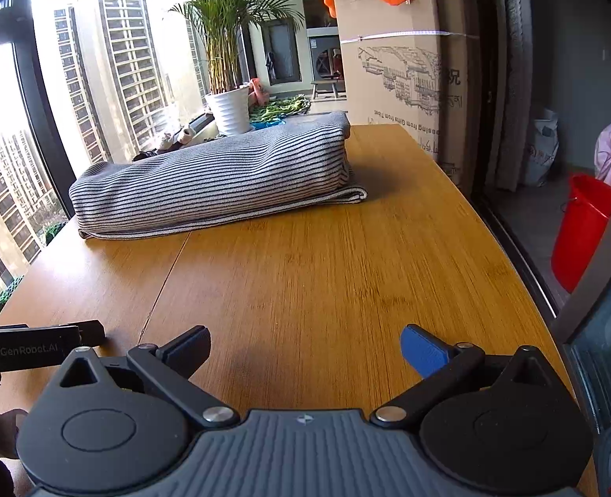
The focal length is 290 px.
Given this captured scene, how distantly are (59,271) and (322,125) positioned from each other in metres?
0.320

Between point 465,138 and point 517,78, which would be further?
point 517,78

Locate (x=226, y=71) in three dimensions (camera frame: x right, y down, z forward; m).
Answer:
(-0.561, -1.268, 1.776)

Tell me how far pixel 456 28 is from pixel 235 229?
696mm

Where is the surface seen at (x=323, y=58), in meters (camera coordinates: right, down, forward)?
(0.237, -2.553, 3.364)

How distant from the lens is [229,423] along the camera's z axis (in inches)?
2.12

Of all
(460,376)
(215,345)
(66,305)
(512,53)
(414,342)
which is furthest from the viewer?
(512,53)

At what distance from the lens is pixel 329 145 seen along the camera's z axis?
0.744 feet

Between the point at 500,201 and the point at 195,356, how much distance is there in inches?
53.73

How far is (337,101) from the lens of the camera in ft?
10.177

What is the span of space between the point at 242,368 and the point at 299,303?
55 millimetres

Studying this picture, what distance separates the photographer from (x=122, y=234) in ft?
0.889

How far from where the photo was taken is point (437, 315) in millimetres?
163

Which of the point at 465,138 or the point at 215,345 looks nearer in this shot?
the point at 215,345

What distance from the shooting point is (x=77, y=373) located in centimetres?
6.3

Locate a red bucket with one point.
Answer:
(581, 231)

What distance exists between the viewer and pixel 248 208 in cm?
25.4

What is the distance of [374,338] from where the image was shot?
0.156 metres
